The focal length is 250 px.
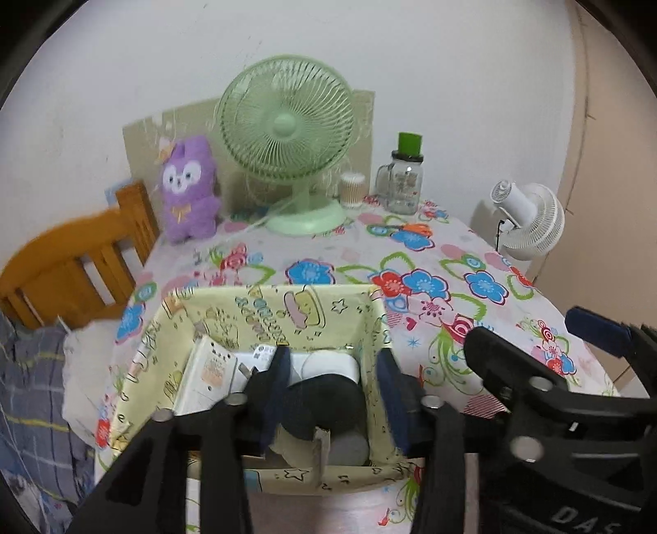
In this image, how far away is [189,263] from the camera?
0.406 metres

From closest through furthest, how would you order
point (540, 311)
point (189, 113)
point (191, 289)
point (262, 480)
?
point (262, 480) → point (191, 289) → point (540, 311) → point (189, 113)

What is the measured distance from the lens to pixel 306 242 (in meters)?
0.450

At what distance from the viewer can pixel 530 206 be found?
589mm

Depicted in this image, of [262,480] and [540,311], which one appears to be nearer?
[262,480]

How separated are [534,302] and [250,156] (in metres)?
0.522

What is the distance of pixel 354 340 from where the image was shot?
0.241 m

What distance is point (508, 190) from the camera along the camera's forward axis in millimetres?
575

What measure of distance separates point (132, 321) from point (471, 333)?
416mm

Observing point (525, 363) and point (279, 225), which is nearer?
point (525, 363)

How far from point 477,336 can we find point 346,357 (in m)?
0.161

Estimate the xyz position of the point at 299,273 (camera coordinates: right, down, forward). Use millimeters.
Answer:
(-47, -21, 381)

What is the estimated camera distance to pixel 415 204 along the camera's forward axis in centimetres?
52.7

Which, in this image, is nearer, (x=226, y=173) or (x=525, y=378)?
(x=525, y=378)

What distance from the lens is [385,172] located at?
1.716ft

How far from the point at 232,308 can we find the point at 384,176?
0.479 metres

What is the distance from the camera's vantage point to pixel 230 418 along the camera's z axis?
68 mm

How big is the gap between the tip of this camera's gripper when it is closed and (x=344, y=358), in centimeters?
11.2

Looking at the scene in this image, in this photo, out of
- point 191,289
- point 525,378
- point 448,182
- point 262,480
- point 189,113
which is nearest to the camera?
point 525,378

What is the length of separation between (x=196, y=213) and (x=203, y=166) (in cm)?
9.8

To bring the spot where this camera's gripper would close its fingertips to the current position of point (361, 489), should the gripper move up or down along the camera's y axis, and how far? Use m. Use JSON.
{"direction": "down", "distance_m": 0.069}

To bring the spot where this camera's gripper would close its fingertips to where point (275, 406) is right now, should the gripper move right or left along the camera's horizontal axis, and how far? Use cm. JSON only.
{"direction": "left", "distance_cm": 2.1}

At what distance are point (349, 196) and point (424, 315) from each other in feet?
1.157

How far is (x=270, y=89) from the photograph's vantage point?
0.878 feet

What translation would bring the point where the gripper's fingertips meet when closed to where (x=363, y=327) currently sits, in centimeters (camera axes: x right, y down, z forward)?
(3.0, 0.2, 9.3)

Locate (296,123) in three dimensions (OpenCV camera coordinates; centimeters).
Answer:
(-4.8, -22.8, 29.7)

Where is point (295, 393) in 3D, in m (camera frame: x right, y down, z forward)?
(-0.029, 0.088, 0.195)
